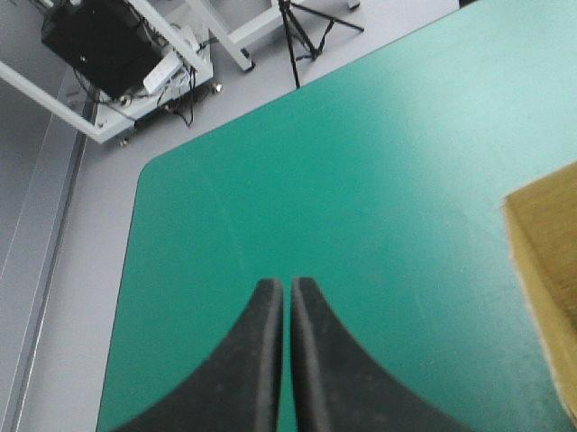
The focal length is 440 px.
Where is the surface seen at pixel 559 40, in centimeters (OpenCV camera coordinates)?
(23.4, -13.2, 38.4)

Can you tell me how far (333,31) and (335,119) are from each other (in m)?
1.459

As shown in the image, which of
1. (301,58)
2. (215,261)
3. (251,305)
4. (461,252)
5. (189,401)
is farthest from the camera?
(301,58)

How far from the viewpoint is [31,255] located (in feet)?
6.705

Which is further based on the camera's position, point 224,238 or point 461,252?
point 224,238

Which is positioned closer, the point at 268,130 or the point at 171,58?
the point at 268,130

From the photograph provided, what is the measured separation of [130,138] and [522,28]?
2131 mm

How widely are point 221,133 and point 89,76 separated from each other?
1682 mm

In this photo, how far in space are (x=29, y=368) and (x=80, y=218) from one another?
683 mm

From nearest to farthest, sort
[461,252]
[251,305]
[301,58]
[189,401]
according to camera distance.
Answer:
[189,401] → [251,305] → [461,252] → [301,58]

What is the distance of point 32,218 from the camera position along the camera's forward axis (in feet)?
7.020

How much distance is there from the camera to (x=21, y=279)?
1.956 metres

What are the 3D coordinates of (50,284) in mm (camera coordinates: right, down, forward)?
(-1041, 404, 1999)

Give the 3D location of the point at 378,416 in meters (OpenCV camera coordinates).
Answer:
(0.013, 0.030, 0.061)

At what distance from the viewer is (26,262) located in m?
2.014

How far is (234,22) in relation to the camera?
85.42 inches

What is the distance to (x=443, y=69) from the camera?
43.4cm

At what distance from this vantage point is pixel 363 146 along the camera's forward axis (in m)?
0.437

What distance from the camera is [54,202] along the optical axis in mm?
2259

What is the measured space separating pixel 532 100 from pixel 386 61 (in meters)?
0.159

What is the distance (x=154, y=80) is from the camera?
2.032 metres

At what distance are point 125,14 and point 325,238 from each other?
5.961 feet

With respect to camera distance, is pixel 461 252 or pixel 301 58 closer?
pixel 461 252
